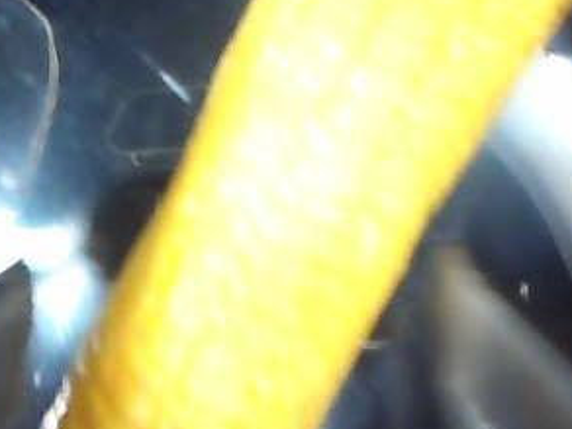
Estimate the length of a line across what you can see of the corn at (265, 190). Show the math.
Physical size ~ 3.2 cm
Edge pixels: (188, 145), (405, 271)
Size in pixels = sqrt((405 - 188)**2 + (271 - 145)**2) = 251 px
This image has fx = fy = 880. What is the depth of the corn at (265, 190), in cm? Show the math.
Depth = focal length * physical size / size in pixels = 880 * 3.2 / 251 = 11.2 cm
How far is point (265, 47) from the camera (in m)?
0.112
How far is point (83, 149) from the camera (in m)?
0.154
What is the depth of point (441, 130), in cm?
11.1
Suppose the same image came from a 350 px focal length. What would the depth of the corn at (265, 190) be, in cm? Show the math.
Depth = focal length * physical size / size in pixels = 350 * 3.2 / 251 = 4.5 cm
